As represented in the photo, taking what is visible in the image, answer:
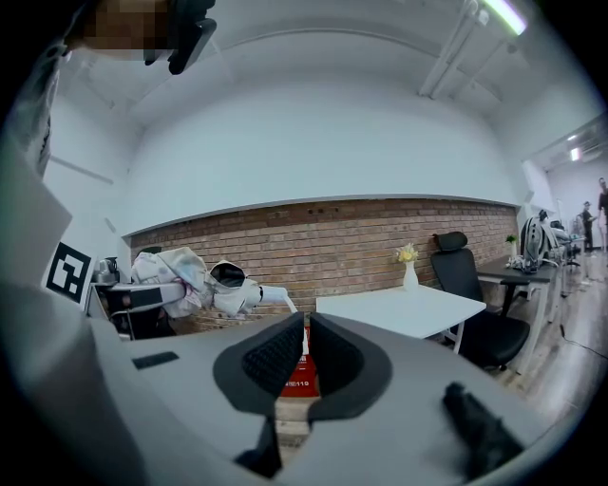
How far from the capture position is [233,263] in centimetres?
105.7

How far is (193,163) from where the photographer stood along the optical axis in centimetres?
96.6

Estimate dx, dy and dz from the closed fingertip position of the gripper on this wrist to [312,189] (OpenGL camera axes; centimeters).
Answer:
(4.8, 41.1, -81.5)

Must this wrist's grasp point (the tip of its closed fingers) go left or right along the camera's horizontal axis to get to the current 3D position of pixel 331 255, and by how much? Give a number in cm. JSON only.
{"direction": "right", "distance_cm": 18.9}

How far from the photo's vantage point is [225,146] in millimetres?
963

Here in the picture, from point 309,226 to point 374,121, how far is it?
110.0 centimetres

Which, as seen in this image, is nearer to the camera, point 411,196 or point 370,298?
point 370,298

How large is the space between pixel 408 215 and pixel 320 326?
126.5 centimetres

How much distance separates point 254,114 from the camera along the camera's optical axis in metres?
0.979

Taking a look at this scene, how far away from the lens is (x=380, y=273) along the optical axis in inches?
39.04

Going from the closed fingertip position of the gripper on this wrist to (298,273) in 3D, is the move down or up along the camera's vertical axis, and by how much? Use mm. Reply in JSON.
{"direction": "down", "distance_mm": 171}

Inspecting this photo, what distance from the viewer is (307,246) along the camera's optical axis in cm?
103.6

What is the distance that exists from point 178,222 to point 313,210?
1226 mm

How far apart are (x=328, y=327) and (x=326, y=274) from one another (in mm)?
955

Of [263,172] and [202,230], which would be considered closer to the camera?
[263,172]

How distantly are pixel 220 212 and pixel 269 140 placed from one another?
669 mm

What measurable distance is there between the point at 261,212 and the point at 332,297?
0.832 meters

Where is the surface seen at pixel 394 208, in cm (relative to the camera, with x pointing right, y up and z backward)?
(70.8, 27.7, -102.3)

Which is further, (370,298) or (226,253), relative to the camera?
(226,253)

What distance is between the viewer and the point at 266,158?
95.0cm

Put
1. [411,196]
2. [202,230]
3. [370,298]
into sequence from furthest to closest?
[202,230] → [411,196] → [370,298]

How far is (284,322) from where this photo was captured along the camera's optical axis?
0.092 m

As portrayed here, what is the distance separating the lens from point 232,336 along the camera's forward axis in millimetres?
66

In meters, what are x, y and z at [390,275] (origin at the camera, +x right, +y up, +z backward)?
(0.647, -0.250, -0.986)

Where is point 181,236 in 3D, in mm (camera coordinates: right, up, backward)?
(-1172, 58, -1110)

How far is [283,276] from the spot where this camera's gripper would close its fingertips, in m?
0.955

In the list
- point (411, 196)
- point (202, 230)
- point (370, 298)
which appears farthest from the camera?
point (202, 230)
